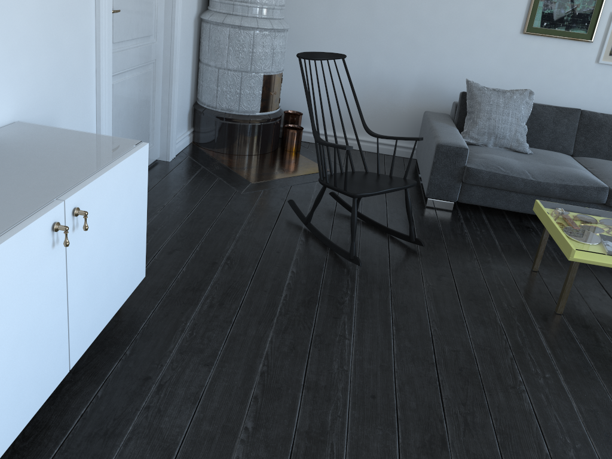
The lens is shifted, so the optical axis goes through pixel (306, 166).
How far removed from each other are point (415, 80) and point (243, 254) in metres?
2.52

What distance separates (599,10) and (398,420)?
12.4ft

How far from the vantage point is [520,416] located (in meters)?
1.95

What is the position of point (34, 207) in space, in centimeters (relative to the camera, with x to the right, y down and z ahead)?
(-449, 68, 871)

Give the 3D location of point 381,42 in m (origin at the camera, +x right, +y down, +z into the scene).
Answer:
(0.65, -1.07, 4.53)

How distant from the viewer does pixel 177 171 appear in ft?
12.5

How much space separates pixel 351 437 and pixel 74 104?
6.30ft

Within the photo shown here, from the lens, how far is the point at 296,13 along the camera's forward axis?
4.54 metres

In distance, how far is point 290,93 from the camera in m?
4.77

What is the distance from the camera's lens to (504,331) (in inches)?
96.5

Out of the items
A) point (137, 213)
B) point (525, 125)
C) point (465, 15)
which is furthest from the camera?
point (465, 15)

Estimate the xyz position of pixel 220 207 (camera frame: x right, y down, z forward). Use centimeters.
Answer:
(-54, 26, 331)

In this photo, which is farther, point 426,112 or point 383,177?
point 426,112

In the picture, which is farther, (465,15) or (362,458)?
(465,15)

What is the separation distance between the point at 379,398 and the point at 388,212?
1749 millimetres

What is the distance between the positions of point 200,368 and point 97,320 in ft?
1.37

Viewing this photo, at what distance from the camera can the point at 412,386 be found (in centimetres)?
202

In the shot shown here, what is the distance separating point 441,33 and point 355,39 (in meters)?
0.72

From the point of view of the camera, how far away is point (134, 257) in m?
2.12

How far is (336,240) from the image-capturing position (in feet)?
10.1

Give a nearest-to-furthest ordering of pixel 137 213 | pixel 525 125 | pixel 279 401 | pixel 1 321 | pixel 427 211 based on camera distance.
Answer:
pixel 1 321 → pixel 279 401 → pixel 137 213 → pixel 427 211 → pixel 525 125

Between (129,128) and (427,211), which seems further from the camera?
(427,211)

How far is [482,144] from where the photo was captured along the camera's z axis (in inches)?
158
